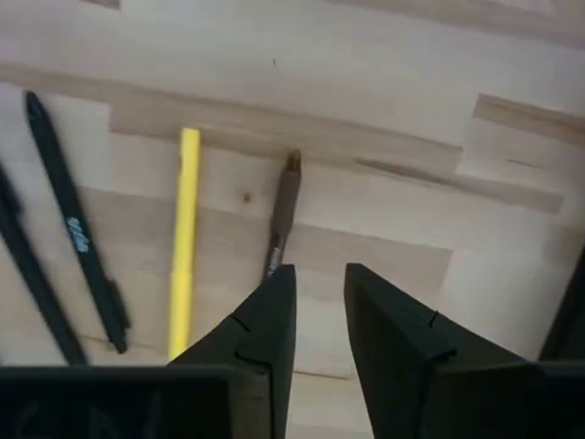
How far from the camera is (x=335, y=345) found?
0.245 m

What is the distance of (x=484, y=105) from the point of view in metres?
0.210

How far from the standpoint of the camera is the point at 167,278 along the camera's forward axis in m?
0.222

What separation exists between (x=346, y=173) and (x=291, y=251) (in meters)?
0.053

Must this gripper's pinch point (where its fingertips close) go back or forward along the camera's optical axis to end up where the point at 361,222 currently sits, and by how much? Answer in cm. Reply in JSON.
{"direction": "forward", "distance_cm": 11.4}

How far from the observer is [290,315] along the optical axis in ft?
0.261

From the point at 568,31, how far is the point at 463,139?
74mm

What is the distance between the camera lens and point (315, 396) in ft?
0.834

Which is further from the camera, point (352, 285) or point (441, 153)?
point (441, 153)

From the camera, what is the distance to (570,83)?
0.688ft

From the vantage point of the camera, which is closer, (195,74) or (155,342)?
(195,74)

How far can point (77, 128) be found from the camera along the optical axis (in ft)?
0.643

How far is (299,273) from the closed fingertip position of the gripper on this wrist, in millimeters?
120

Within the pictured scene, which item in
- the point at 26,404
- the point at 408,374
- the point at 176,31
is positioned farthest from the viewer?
the point at 176,31

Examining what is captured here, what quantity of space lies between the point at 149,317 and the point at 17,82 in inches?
5.41

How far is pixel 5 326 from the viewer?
0.222m

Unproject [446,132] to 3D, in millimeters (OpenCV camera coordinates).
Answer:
(83, -47, 212)

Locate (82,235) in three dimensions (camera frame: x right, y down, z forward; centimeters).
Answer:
(-10.8, 0.8, 20.3)

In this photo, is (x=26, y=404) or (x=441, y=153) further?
(x=441, y=153)

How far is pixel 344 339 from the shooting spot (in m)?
0.244

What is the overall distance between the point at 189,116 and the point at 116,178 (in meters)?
0.050

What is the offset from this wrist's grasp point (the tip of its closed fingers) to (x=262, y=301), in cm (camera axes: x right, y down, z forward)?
(-1.7, -0.2, -2.9)

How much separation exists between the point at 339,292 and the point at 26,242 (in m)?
0.173

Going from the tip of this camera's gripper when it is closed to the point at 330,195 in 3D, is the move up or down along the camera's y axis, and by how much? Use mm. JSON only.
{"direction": "up", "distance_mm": 32}

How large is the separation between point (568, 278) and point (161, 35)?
0.269 metres

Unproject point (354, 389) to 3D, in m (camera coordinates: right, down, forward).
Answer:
(0.040, 0.110, 0.256)

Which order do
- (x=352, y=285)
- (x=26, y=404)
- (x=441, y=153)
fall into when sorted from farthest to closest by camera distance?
1. (x=441, y=153)
2. (x=352, y=285)
3. (x=26, y=404)
